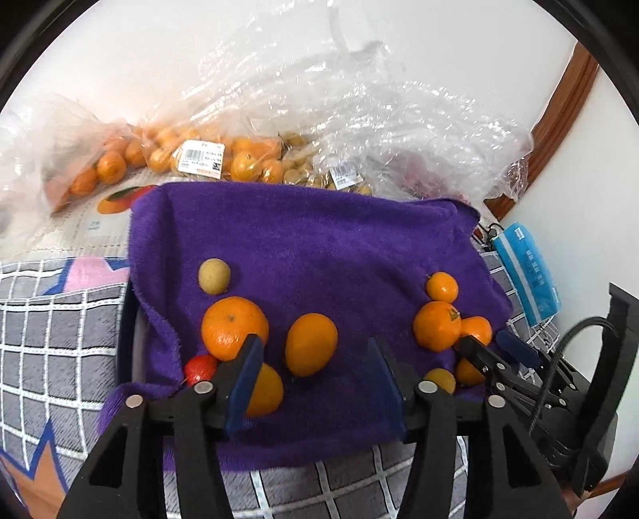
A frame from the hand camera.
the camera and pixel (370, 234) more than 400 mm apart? no
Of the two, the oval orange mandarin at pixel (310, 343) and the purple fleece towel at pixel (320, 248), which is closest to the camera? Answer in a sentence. Between the oval orange mandarin at pixel (310, 343) and the purple fleece towel at pixel (320, 248), the one that comes first in depth is the oval orange mandarin.
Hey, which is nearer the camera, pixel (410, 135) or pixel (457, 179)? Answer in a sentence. In the comparison between pixel (410, 135) and pixel (457, 179), the closer to the camera is pixel (410, 135).
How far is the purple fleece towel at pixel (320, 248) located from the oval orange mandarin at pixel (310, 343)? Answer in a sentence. The direct distance between the purple fleece towel at pixel (320, 248) and the oval orange mandarin at pixel (310, 343) works out to 101 mm.
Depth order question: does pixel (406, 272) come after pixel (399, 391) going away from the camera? yes
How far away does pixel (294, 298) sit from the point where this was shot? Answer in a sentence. In camera coordinates, pixel (294, 298) has a depth of 185 mm.
